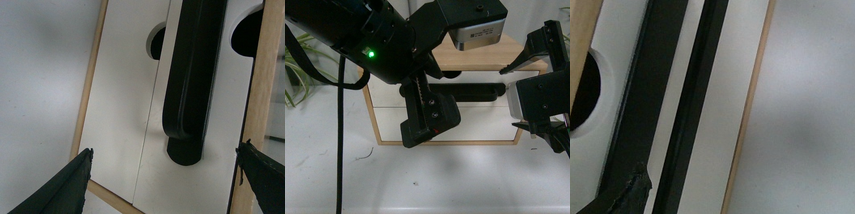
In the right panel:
### At what distance from the camera does the spot at (639, 53) appear? Round it.
7 inches.

### How far from the spot at (777, 129) is the spot at (600, 187)? Round it.
7 inches.

### Distance from camera: which is greater, the spot at (647, 127) or the spot at (777, 129)?
The spot at (777, 129).

